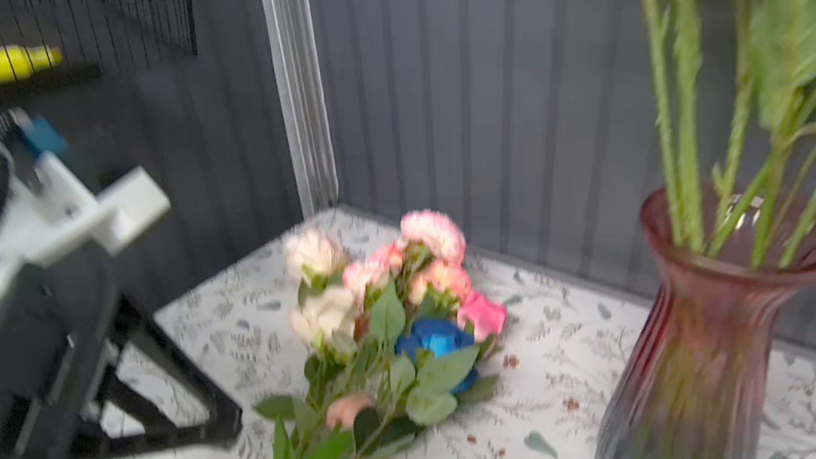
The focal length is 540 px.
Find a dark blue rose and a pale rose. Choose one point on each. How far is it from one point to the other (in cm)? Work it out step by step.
Dark blue rose: pixel (444, 338), depth ≈ 47.5 cm
Pale rose: pixel (428, 228), depth ≈ 55.9 cm
Offset in the image plane ≈ 10.3 cm
Depth offset = 55.9 − 47.5 = 8.4 cm
Distance = √(offset in the image plane² + depth offset²) = √(10.3² + 8.4²) = 13.3 cm
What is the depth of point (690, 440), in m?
0.33
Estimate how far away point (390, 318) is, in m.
0.51
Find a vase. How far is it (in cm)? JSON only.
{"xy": [679, 434], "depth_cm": 32.8}
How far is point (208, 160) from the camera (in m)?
0.73
